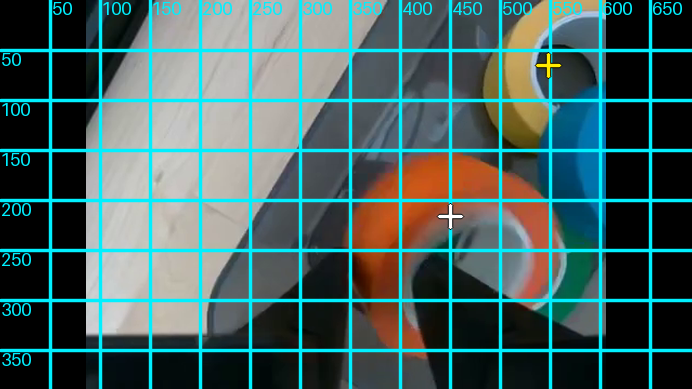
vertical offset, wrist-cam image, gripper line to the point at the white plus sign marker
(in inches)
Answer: 0.7 up
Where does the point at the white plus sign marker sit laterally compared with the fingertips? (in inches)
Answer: 0.7 right
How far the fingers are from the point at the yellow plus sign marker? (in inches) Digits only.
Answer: 4.7
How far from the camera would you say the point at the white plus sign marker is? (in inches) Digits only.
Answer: 3.7
